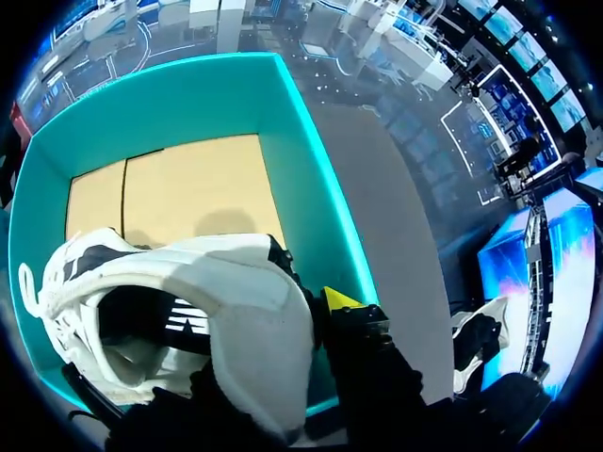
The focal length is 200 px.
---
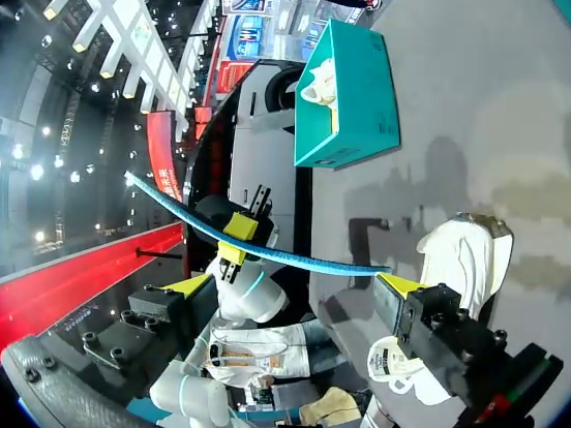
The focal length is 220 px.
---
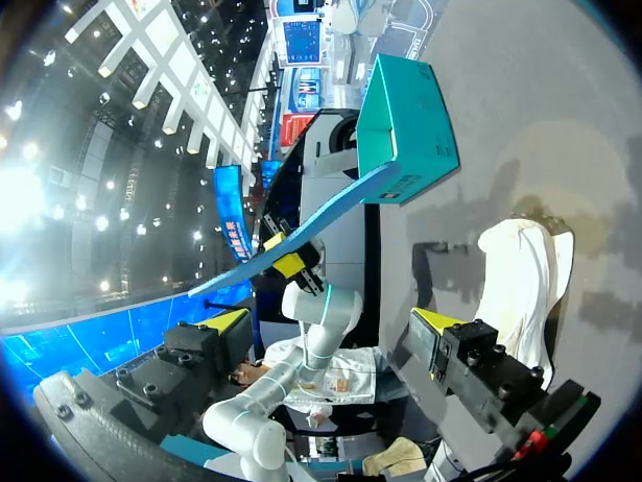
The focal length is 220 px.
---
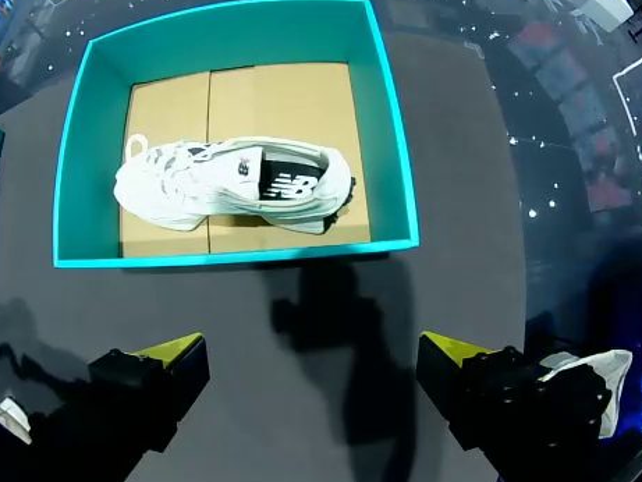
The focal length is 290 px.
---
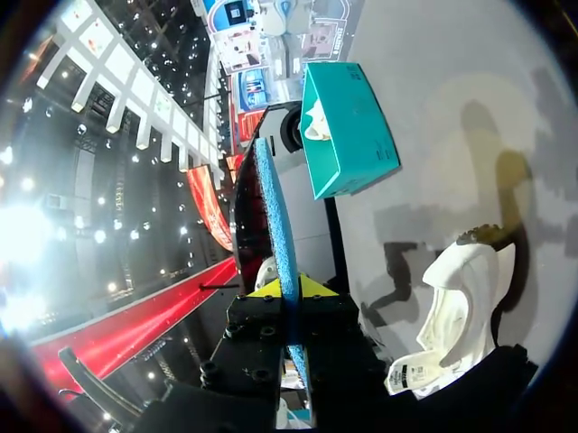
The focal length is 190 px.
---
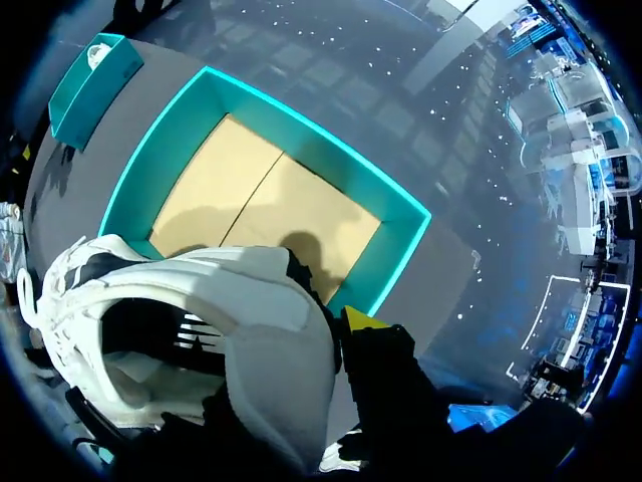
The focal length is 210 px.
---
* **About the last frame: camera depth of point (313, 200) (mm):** 353
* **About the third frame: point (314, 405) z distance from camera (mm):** 1045
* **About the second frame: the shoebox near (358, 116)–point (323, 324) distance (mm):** 773
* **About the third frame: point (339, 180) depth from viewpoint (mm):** 2708
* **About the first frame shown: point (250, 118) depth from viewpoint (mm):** 238
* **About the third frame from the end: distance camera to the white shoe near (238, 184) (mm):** 267
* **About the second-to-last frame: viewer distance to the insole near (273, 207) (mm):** 99
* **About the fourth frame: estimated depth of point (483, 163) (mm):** 414
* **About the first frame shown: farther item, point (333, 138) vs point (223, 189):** point (333, 138)
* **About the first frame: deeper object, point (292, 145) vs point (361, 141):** point (361, 141)
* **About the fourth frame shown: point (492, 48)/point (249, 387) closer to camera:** point (249, 387)
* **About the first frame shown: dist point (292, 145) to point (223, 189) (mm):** 123
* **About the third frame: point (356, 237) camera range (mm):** 2710
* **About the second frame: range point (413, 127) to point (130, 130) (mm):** 6814
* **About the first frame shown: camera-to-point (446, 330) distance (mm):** 274
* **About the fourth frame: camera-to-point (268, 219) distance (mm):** 337
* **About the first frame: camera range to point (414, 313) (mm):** 265
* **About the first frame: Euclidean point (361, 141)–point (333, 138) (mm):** 61
